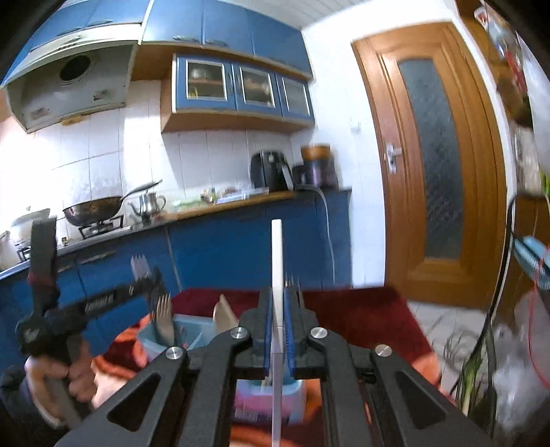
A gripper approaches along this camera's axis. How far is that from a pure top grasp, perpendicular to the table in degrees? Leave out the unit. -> 80
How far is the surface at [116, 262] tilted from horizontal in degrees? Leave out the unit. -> 90
